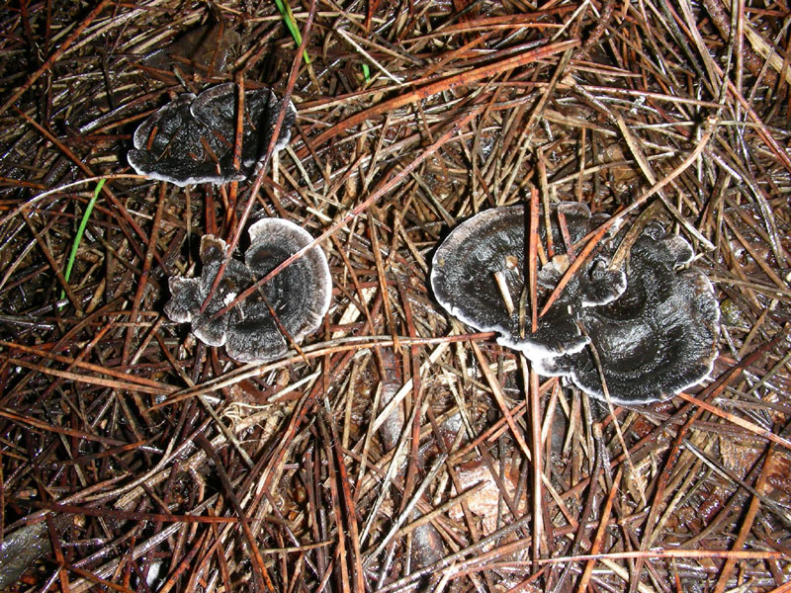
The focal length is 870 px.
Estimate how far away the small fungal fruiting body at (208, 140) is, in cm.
28.3
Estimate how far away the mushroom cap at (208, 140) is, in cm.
28.3
